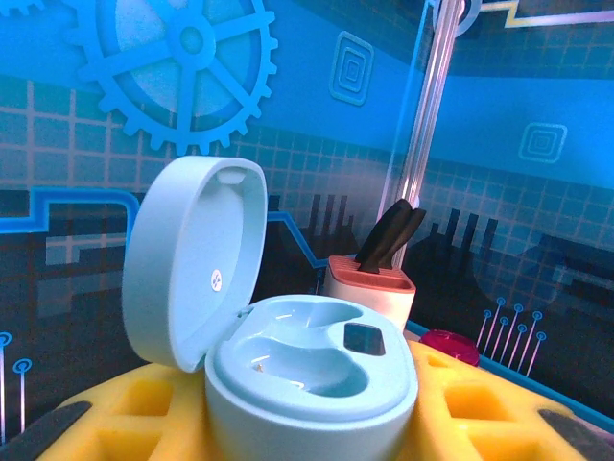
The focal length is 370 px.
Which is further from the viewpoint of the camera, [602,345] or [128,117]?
[602,345]

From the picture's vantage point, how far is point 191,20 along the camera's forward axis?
466mm

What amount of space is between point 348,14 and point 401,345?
0.71 meters

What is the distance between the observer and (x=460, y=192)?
0.86 m

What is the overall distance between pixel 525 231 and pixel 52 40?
2.774 feet

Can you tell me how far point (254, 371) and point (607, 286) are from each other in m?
0.85

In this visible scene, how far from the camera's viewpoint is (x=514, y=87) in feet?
2.55

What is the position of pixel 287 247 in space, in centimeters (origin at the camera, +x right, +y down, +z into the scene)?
(-3.7, 3.3, 70.8)

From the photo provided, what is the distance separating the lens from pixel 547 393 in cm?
74.1

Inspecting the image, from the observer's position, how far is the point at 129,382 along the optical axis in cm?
6.8

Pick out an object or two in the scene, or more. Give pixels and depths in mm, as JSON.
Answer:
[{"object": "open charging case", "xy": [307, 376], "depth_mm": 70}]

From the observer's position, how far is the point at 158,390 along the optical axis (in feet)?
0.23

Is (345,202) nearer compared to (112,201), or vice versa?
(112,201)

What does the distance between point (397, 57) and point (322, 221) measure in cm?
38.7

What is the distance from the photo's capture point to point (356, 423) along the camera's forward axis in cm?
5.4

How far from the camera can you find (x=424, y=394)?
0.06 meters

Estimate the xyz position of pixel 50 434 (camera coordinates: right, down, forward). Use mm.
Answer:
(-37, 30, 54)

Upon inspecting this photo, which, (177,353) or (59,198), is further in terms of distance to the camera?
(59,198)
